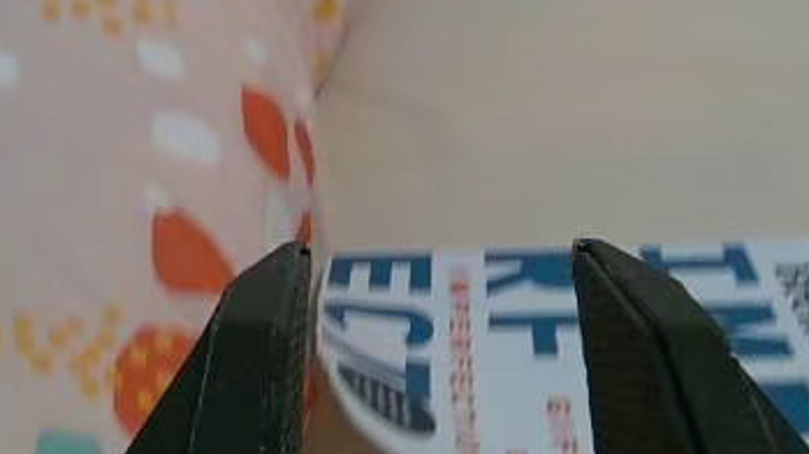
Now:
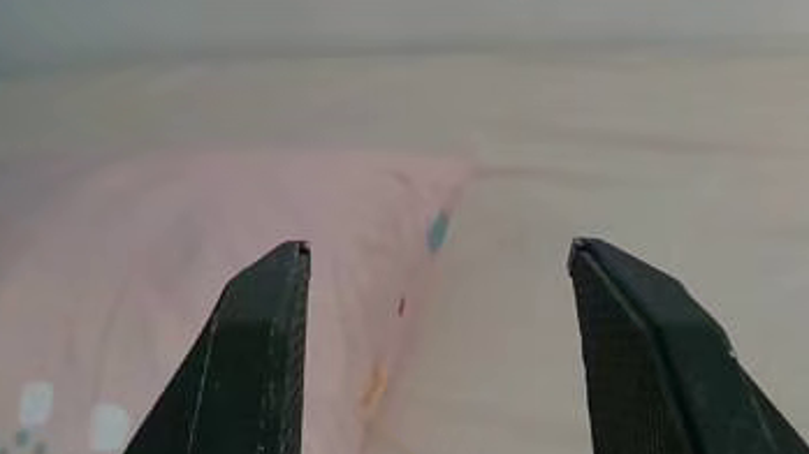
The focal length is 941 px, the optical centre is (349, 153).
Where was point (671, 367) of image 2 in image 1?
on the gripper
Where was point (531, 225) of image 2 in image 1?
out of view
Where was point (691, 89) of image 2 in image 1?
out of view
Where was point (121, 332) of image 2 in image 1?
out of view
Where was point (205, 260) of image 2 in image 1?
out of view
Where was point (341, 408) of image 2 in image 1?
out of view
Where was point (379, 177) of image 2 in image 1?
out of view
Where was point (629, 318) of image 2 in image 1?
on the gripper
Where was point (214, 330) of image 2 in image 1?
on the gripper
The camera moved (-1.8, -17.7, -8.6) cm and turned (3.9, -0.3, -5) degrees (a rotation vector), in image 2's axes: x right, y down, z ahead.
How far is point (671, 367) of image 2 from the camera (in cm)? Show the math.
Match in image 1: it moves with the camera, so can't triangulate
Depth: about 8.2 cm
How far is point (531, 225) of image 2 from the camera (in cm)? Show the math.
Match in image 1: out of view, so can't triangulate
Depth: about 75.0 cm
